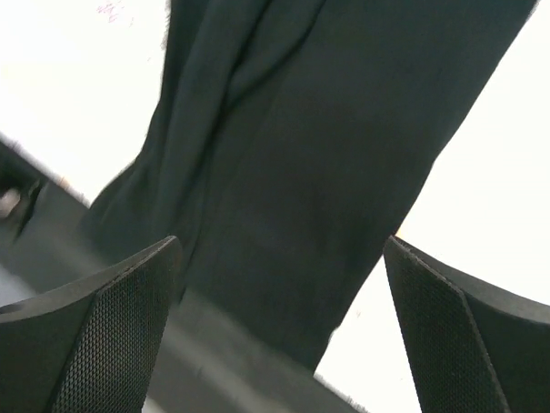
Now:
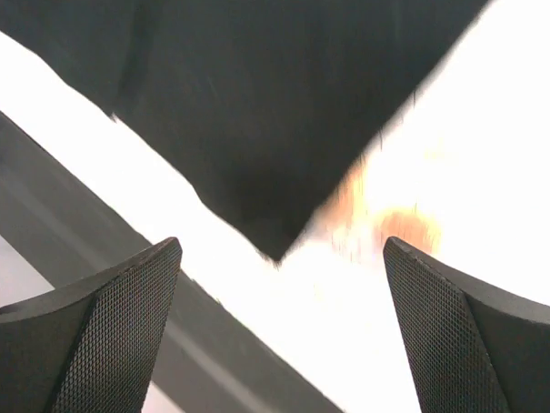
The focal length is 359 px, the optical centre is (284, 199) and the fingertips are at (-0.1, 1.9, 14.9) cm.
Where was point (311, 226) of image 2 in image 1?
[330, 245]
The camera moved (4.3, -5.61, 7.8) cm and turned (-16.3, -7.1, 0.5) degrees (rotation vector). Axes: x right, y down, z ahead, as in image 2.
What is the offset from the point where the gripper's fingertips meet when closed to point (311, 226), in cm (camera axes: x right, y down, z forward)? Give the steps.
Match in image 1: (330, 245)
Lens distortion: small
Without the rotation = (330, 245) rotated by (16.3, 7.1, -0.5) degrees = (377, 141)
Shift in y = 141 - 226 = -85 px
Pixels from centre = 141 - 199 = -58 px
Depth = (focal length · move down - pixels from centre · move ahead) / shift = (359 · (-5.61) - (-58) · 7.8) / (-85) = (-2013.99 - (-452.4)) / (-85) = -1561.59 / (-85) = 18.4 cm
Right of the camera = (x - centre x) · depth / focal length = (311 - 284) · 18.4 / 359 = 1.4 cm
Down from the camera = (y - centre y) · depth / focal length = (226 - 199) · 18.4 / 359 = 1.4 cm
Offset = (right, down, depth) - fingertips = (1.4, 1.4, 18.4) - (-0.1, 1.9, 14.9) = (1.5, -0.5, 3.5) cm
Between the fingers? no
